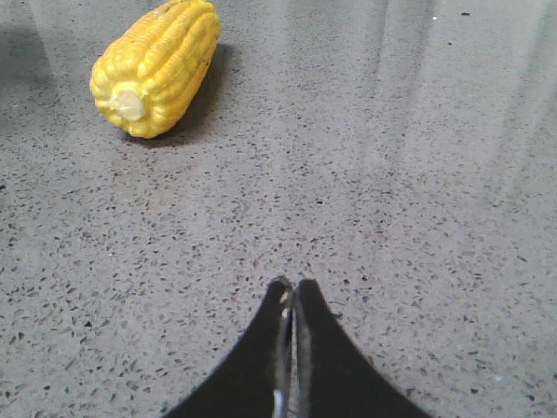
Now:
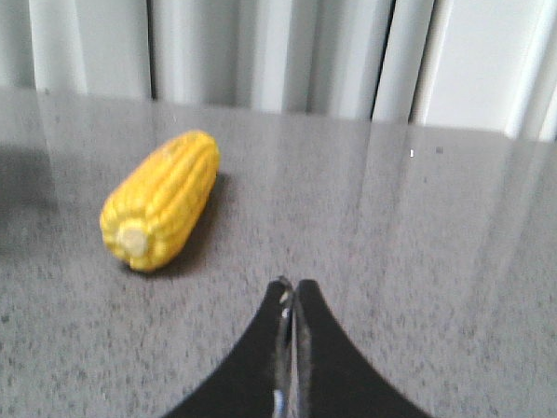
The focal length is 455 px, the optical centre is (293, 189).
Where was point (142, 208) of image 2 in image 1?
[135, 69]
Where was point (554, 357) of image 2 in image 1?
out of view
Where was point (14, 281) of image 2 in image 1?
[8, 151]
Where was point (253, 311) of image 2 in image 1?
[264, 173]
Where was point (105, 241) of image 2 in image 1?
[98, 105]
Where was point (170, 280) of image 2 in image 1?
[174, 147]
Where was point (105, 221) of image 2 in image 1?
[95, 84]
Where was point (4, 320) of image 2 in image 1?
[0, 187]
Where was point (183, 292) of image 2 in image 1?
[189, 158]
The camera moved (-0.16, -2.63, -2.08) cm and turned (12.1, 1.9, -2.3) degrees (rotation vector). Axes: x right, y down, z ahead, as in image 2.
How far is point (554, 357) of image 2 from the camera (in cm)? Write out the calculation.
Same point in image 1: out of view, so can't triangulate
Estimated depth ≈ 24.2 cm
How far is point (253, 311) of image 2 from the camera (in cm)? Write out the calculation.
Same point in image 1: (264, 173)
Lens distortion: small
Without the rotation = (264, 173) rotated by (-12.1, -1.9, 2.3) degrees = (247, 269)
Parallax in y = 269 - 311 = -42 px
Pixels from centre = 269 - 189 = 80 px
Depth = (focal length · move down - pixels from centre · move ahead) / parallax = (455 · (-2.63) - 80 · (-2.08)) / (-42) = (-1196.65 - (-166.4)) / (-42) = -1030.25 / (-42) = 24.5 cm
